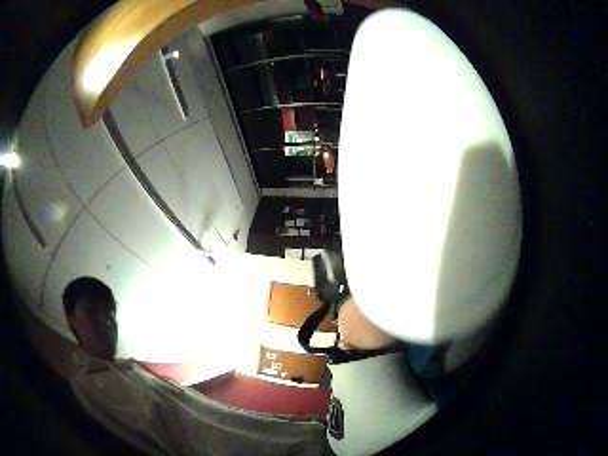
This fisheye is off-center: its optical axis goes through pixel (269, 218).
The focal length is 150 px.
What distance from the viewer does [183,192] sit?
2189 mm

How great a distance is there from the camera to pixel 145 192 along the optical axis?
1513 mm

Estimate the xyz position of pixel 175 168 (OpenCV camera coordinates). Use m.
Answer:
(-1.482, -0.790, 1.995)

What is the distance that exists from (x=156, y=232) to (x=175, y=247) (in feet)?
1.437

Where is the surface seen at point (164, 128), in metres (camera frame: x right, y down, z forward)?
(-1.570, -1.343, 1.651)

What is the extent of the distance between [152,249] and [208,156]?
6.565 ft

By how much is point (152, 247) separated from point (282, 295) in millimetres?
3639

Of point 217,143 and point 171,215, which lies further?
point 217,143

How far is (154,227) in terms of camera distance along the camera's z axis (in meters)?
1.722

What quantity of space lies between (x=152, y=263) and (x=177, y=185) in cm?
124.4

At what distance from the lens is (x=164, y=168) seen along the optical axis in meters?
1.797

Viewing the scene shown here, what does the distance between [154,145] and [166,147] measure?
0.662 ft

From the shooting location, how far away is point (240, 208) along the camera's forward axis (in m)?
4.054

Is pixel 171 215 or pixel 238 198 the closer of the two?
pixel 171 215

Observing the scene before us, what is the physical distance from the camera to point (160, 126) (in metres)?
1.582

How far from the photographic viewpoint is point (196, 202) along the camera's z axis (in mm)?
2498

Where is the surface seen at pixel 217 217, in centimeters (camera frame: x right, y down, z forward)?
(-114.0, -1.2, 310.5)

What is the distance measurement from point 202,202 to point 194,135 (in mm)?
1261

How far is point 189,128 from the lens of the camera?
211.0 cm

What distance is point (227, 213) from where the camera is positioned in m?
3.458
